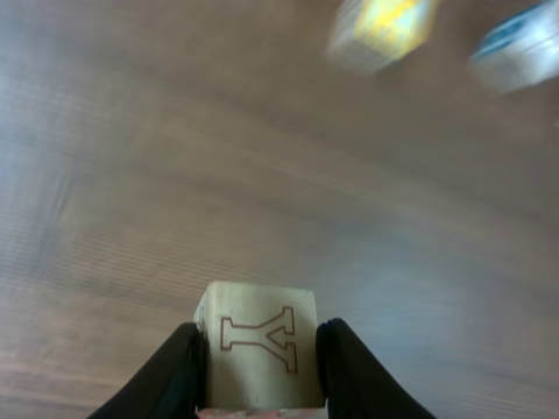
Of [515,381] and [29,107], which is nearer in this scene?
[29,107]

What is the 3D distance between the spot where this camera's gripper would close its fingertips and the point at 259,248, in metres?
0.104

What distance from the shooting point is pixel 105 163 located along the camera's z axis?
0.171 meters

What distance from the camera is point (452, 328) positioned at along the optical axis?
24.5 cm

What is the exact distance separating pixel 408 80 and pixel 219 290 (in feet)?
0.599

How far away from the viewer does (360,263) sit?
0.219m

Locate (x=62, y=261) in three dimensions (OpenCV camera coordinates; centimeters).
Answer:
(-9.9, 2.4, 16.7)

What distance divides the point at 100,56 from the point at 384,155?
0.156 meters

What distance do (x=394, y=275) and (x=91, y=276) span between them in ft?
0.542

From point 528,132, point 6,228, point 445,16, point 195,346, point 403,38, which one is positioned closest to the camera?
point 195,346

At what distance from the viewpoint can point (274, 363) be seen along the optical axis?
8.9cm

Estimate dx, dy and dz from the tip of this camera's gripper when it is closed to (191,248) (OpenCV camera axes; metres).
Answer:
(-0.038, -0.014, 0.091)

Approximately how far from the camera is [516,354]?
0.869 feet

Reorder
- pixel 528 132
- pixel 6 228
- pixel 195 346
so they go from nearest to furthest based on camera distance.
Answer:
1. pixel 195 346
2. pixel 6 228
3. pixel 528 132

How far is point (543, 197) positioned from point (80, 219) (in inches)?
11.36

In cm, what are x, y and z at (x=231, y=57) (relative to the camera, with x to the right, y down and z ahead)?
(-2.4, -7.6, 18.8)

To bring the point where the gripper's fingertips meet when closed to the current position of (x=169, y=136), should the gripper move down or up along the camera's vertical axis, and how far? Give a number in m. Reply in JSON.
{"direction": "up", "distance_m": 0.069}

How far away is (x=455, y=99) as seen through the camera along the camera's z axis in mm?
236

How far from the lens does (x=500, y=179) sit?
25.1 centimetres

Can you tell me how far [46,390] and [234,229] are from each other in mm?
114

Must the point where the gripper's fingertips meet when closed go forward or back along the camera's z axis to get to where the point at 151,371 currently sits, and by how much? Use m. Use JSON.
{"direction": "back", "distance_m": 0.028}

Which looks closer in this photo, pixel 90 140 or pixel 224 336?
pixel 224 336

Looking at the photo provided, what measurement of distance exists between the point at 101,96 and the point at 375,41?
0.445ft

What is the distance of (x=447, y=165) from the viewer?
0.236 m

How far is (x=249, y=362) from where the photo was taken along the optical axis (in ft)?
0.287

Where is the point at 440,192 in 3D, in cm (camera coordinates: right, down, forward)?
(9.8, -1.0, 23.5)

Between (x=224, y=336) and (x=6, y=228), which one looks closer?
(x=224, y=336)
